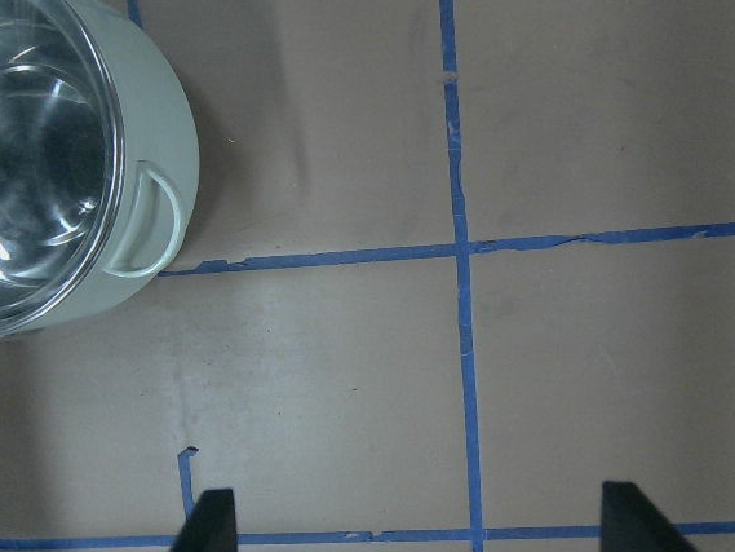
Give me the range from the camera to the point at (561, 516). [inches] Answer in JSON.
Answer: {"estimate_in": 19.1}
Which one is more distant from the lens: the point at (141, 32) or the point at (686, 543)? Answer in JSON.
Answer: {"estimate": "point at (141, 32)"}
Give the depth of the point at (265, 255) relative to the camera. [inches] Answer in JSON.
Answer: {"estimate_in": 19.1}
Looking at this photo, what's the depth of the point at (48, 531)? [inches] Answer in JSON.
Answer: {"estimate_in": 21.1}
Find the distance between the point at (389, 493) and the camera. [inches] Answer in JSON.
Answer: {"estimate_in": 19.6}
